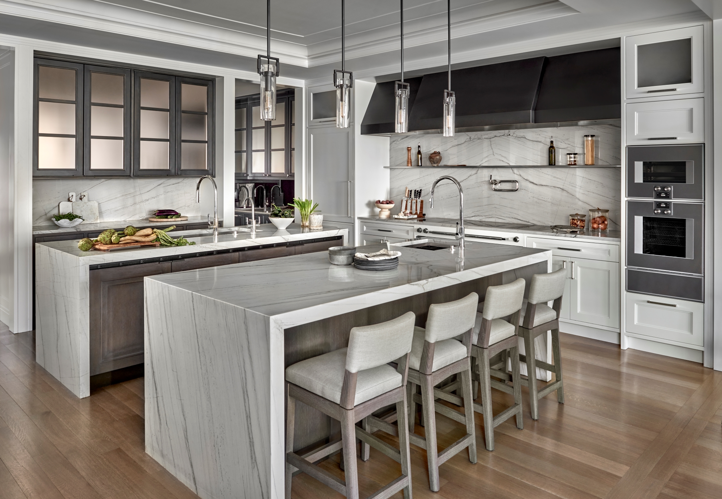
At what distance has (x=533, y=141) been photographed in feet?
18.9

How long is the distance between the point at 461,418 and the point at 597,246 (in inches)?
106

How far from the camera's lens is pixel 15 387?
373 centimetres

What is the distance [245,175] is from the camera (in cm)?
852

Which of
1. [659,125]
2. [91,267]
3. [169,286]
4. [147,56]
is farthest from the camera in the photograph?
[147,56]

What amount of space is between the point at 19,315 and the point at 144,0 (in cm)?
306

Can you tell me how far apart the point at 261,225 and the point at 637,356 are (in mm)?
3657

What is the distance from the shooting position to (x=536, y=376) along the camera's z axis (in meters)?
3.92

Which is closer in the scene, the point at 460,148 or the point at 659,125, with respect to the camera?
the point at 659,125

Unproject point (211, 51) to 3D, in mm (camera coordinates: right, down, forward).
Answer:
(-1500, -1994, 5480)

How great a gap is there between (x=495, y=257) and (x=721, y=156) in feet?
6.65

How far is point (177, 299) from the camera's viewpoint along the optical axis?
2.57m

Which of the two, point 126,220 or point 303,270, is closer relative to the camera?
point 303,270

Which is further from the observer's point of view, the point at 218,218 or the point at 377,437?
the point at 218,218

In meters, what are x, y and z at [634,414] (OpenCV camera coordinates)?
(1.69, 1.02, 3.37)

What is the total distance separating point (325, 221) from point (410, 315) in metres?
5.00

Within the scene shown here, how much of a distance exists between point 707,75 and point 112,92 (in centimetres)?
539

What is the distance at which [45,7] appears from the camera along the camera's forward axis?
14.2 feet

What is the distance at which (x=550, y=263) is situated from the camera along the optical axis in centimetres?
394

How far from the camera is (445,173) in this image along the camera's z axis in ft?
21.6

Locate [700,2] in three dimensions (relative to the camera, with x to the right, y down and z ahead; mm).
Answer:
(2268, -1649, 3639)

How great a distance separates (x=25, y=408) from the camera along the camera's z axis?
11.1 feet

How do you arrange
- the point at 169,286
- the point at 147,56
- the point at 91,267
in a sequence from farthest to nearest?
1. the point at 147,56
2. the point at 91,267
3. the point at 169,286
